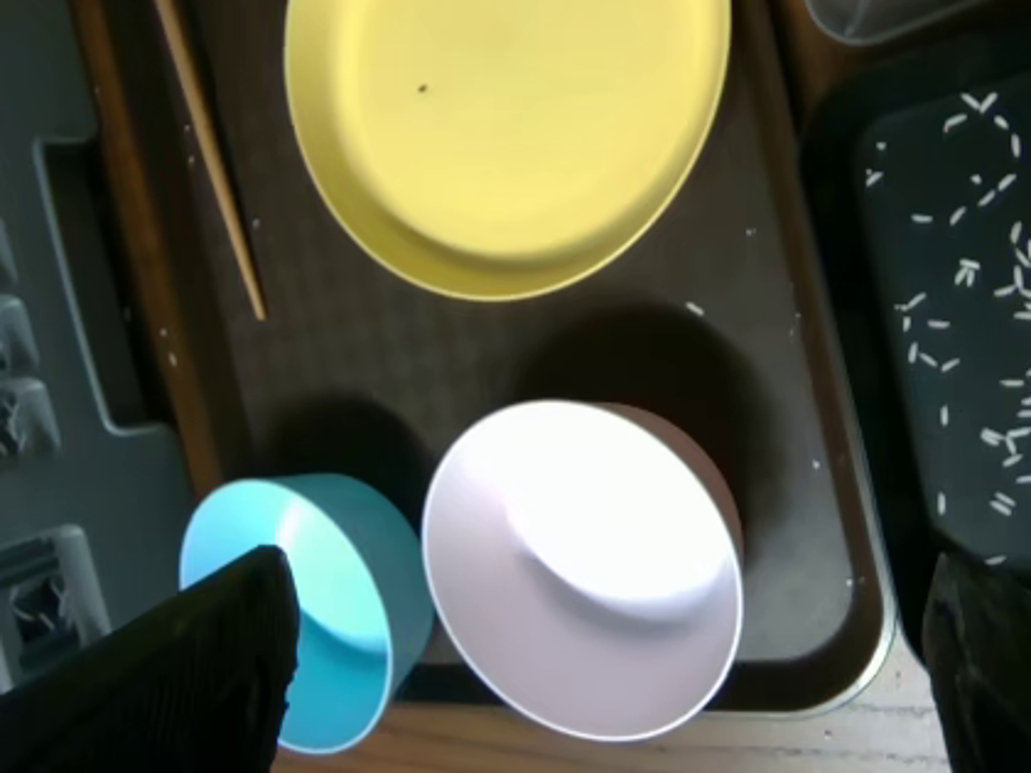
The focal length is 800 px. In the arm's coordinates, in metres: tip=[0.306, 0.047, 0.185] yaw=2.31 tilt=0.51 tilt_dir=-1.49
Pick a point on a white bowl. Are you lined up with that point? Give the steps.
White bowl: at (578, 536)
Going straight down, the gripper lands at: (827, 374)
Error right in the picture ≈ -0.095 m
Error up in the picture ≈ -0.076 m
Picture right, in the arm's axes = (cos(yaw), sin(yaw)) = (cos(2.31), sin(2.31)) = (-0.674, 0.739)
Picture up, in the arm's axes = (-sin(yaw), cos(yaw)) = (-0.739, -0.674)
Move = error right × picture right + error up × picture up = -0.095 × (-0.674, 0.739) + (-0.076) × (-0.739, -0.674) = (0.120, -0.019) m
Goal = tip + move = (0.306, 0.047) + (0.120, -0.019) = (0.426, 0.028) m
Distance to move = √(0.120² + (-0.019)²) = 0.121 m
Lined up (within 0.02 m)? 0.121 ≥ 0.02, so no
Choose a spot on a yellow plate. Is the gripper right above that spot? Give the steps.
Yellow plate: at (506, 13)
Going straight down, the gripper lands at: (827, 374)
Error right in the picture ≈ -0.124 m
Error up in the picture ≈ 0.125 m
Picture right, in the arm's axes = (cos(yaw), sin(yaw)) = (cos(2.31), sin(2.31)) = (-0.674, 0.739)
Picture up, in the arm's axes = (-sin(yaw), cos(yaw)) = (-0.739, -0.674)
Move = error right × picture right + error up × picture up = -0.124 × (-0.674, 0.739) + 0.125 × (-0.739, -0.674) = (-0.009, -0.176) m
Goal = tip + move = (0.306, 0.047) + (-0.009, -0.176) = (0.297, -0.129) m
Distance to move = √((-0.009)² + (-0.176)²) = 0.176 m
Lined up (within 0.02 m)? 0.176 ≥ 0.02, so no
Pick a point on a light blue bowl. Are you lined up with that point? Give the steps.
Light blue bowl: at (322, 516)
Going straight down, the gripper lands at: (827, 374)
Error right in the picture ≈ -0.185 m
Error up in the picture ≈ -0.067 m
Picture right, in the arm's axes = (cos(yaw), sin(yaw)) = (cos(2.31), sin(2.31)) = (-0.674, 0.739)
Picture up, in the arm's axes = (-sin(yaw), cos(yaw)) = (-0.739, -0.674)
Move = error right × picture right + error up × picture up = -0.185 × (-0.674, 0.739) + (-0.067) × (-0.739, -0.674) = (0.174, -0.092) m
Goal = tip + move = (0.306, 0.047) + (0.174, -0.092) = (0.480, -0.045) m
Distance to move = √(0.174² + (-0.092)²) = 0.197 m
Lined up (within 0.02 m)? 0.197 ≥ 0.02, so no
